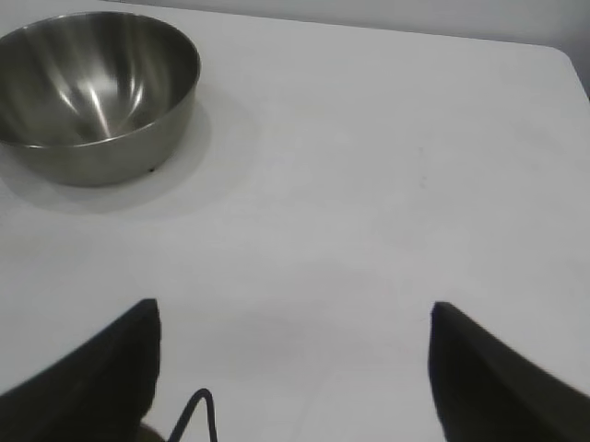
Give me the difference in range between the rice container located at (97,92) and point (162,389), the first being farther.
Roughly 169 millimetres.
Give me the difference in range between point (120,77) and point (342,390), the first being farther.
Roughly 167 millimetres.
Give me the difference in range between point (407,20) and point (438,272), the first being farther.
Roughly 256 millimetres.
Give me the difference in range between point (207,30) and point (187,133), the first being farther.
Roughly 129 millimetres.
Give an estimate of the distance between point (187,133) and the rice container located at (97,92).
Roughly 100 millimetres.
